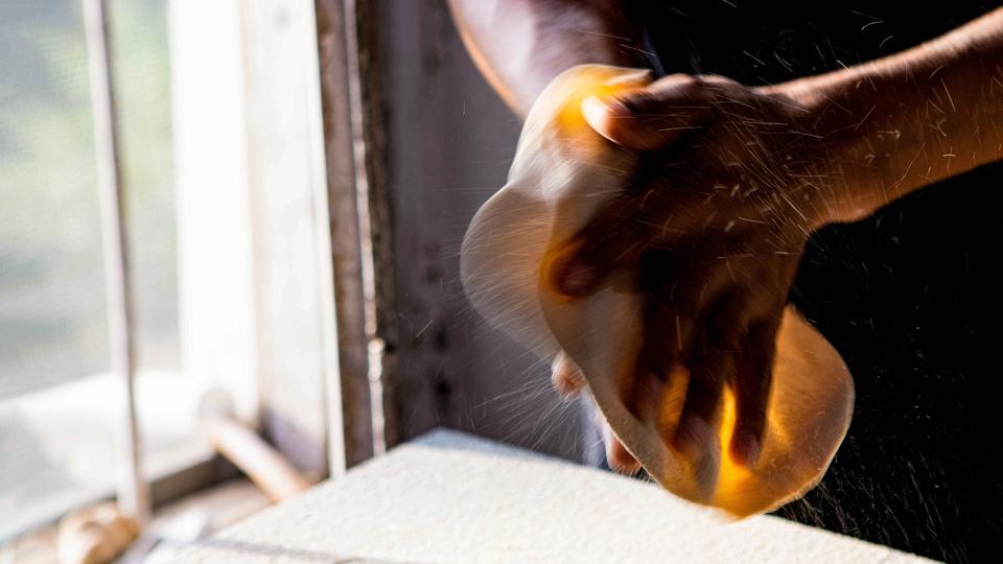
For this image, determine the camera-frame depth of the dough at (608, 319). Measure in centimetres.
50.5 centimetres
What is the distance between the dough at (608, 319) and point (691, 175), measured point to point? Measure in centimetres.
7.3 centimetres
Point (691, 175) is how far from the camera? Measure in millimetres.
491 millimetres
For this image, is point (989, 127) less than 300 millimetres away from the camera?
No
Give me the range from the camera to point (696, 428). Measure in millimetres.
516 millimetres
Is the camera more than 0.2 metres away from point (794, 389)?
Yes
